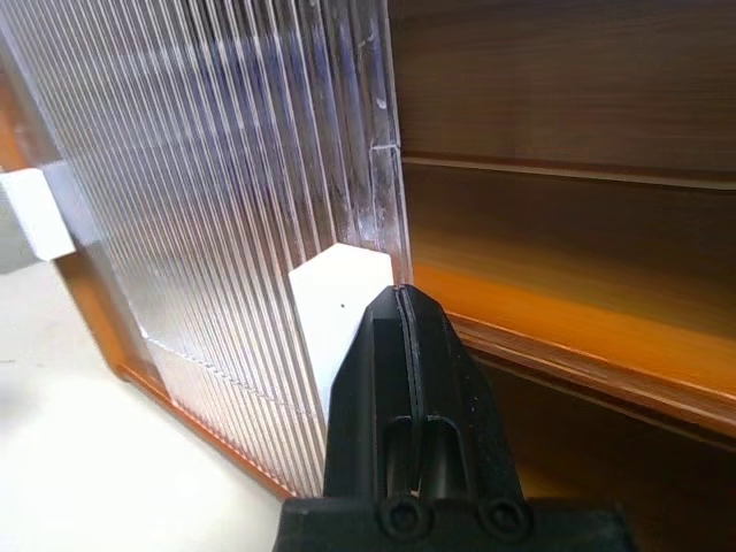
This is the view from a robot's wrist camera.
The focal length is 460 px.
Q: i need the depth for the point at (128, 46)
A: The depth of the point at (128, 46) is 21 cm.
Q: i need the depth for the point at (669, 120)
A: The depth of the point at (669, 120) is 15 cm.
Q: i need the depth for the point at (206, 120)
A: The depth of the point at (206, 120) is 19 cm.
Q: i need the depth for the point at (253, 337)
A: The depth of the point at (253, 337) is 23 cm.
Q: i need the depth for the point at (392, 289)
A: The depth of the point at (392, 289) is 10 cm.
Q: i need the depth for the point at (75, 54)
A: The depth of the point at (75, 54) is 22 cm.
